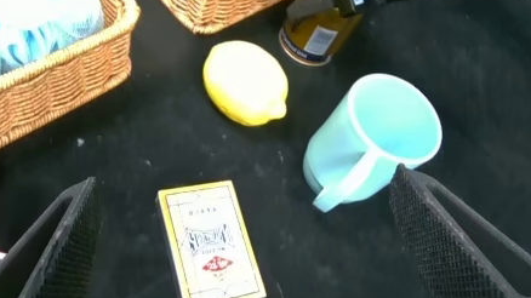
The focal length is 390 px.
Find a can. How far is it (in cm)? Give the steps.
Position in the image: (314, 35)
Edges: (282, 48), (352, 30)
Span in the image = √((352 - 282)² + (48 - 30)²) = 72 px
True span ≈ 7.2 cm
Depth = focal length · true span / span in the image = 390 · 7.2 / 72 = 39.0 cm
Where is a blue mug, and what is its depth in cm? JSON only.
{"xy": [384, 132], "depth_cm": 33.4}
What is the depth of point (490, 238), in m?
0.089
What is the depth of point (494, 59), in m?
0.509
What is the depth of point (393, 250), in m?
0.352
